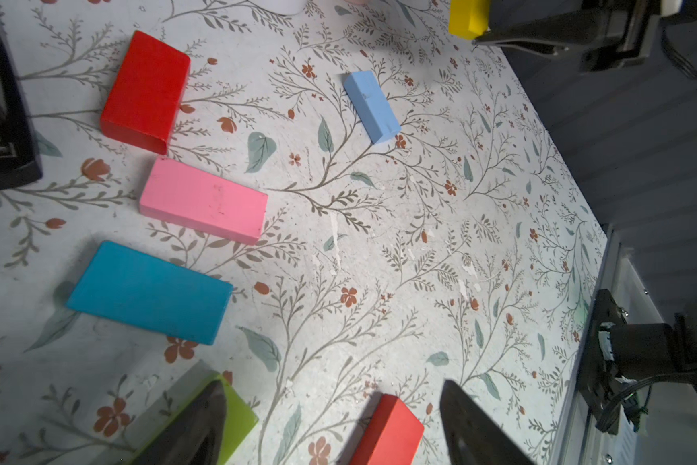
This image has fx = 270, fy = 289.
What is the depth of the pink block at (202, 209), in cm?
14.2
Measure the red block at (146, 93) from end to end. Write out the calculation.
Real span ≈ 6.2 cm
Endpoints: (130, 143), (163, 42)
Span in pixels = √((163 - 130)² + (143 - 42)²) = 106 px
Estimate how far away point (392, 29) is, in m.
0.33
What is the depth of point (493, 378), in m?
0.25
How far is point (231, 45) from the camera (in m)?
0.20
